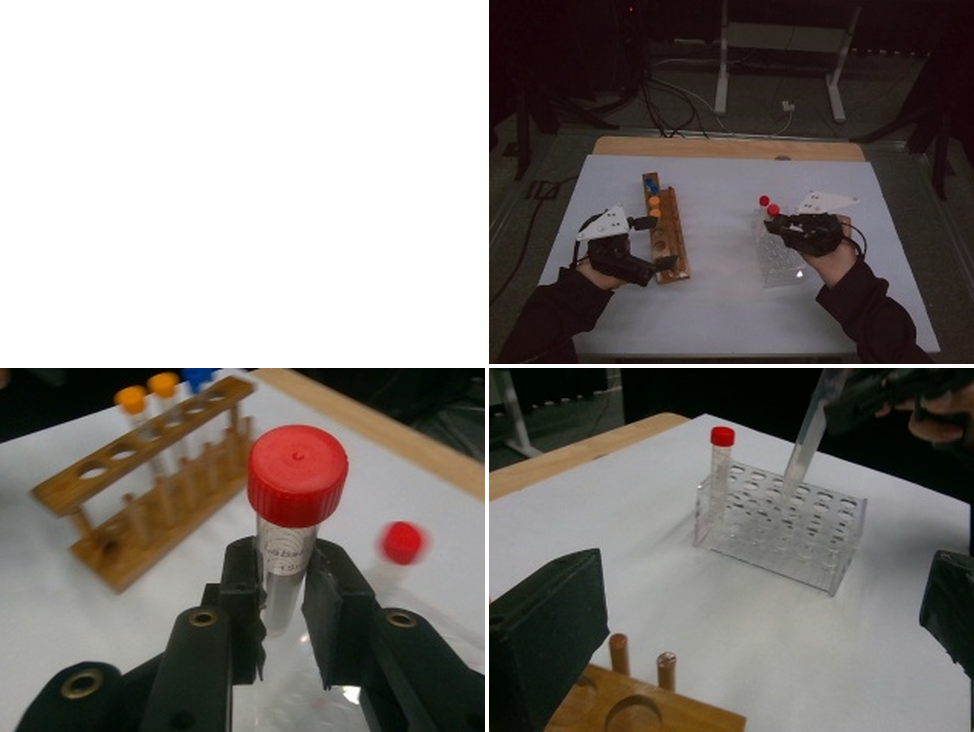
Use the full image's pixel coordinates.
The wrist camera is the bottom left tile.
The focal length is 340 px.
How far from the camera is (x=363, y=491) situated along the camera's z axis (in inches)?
14.56

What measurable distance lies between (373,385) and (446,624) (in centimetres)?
141.5

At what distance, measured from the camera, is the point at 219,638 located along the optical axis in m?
0.065

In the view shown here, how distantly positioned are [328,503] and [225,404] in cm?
30.3

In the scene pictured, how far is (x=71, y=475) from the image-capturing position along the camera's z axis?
260 mm

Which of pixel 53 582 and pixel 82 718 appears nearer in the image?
pixel 82 718

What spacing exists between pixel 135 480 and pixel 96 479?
0.431 feet

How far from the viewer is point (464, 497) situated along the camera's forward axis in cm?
36.0

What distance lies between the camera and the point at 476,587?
287mm

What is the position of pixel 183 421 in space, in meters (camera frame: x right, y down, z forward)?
(-0.054, -0.118, 0.310)

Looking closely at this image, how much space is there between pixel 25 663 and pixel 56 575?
8.1 centimetres

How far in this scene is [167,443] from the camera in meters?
0.294

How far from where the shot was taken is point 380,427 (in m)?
0.485

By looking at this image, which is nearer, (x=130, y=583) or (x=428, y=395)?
(x=130, y=583)

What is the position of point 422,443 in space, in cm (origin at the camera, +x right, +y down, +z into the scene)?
(24.9, -14.8, 45.9)

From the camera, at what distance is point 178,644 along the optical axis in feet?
0.207

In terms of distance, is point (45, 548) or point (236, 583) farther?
point (45, 548)
